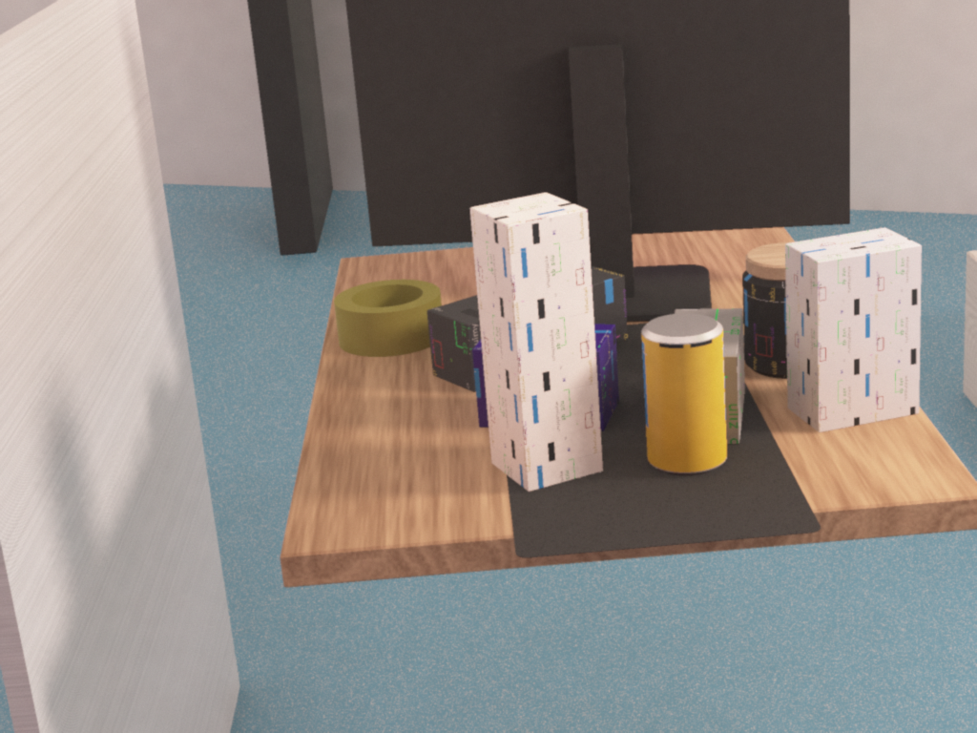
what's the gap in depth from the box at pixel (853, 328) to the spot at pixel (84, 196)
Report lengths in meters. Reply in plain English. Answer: Something like 0.22 m.
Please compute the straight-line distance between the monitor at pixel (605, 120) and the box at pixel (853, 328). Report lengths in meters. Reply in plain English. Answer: Close to 0.43 m.
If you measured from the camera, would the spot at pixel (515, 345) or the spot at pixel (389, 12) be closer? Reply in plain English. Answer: That's the spot at pixel (515, 345).
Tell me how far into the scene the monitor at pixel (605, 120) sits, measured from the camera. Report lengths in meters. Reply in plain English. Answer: Maybe 1.68 m.
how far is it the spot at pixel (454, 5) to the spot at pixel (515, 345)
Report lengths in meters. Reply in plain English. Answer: Roughly 0.54 m in a straight line.
